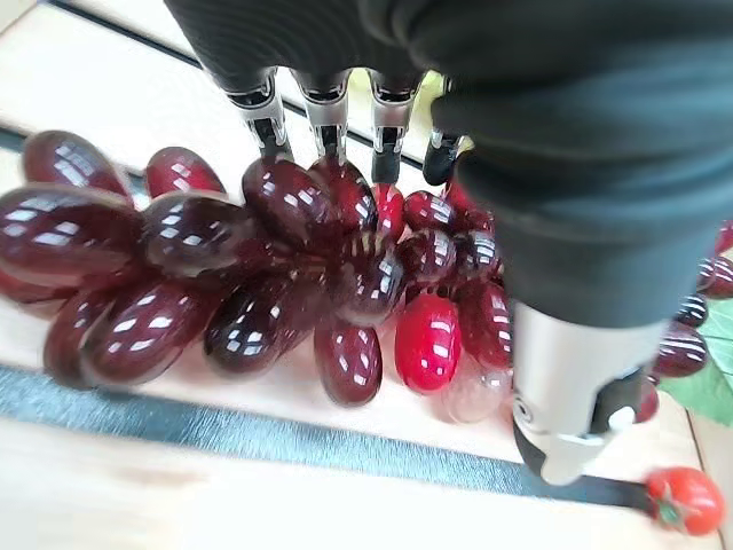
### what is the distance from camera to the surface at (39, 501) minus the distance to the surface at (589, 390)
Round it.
~0.04 meters

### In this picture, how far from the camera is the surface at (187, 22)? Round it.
~0.07 meters

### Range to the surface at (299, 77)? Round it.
~0.11 meters

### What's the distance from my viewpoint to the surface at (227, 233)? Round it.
~0.10 meters

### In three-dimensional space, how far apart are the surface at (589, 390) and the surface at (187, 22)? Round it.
~0.11 meters

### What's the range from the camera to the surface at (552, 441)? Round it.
~0.09 meters

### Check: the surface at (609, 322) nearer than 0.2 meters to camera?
yes

